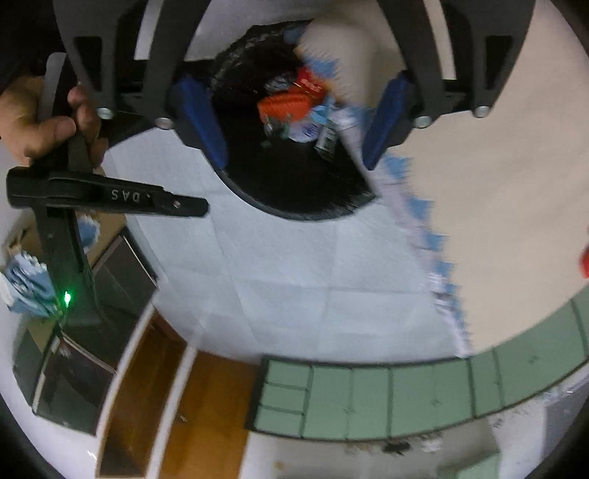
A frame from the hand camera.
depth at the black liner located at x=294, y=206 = 41.2 cm.
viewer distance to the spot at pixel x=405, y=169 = 11.6 cm.
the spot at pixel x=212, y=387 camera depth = 189.7 cm.
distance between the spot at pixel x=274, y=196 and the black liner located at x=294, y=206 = 4.2 cm.
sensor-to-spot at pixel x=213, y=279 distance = 111.5 cm.
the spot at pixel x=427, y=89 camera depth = 5.3 cm.
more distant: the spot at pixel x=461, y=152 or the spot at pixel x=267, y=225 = The spot at pixel x=267, y=225.
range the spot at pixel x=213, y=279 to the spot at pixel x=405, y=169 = 115.3 cm.
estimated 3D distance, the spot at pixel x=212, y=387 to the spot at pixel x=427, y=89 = 272.4 cm.
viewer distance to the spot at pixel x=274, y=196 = 41.8 cm.
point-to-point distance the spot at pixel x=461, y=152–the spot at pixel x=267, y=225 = 74.7 cm.
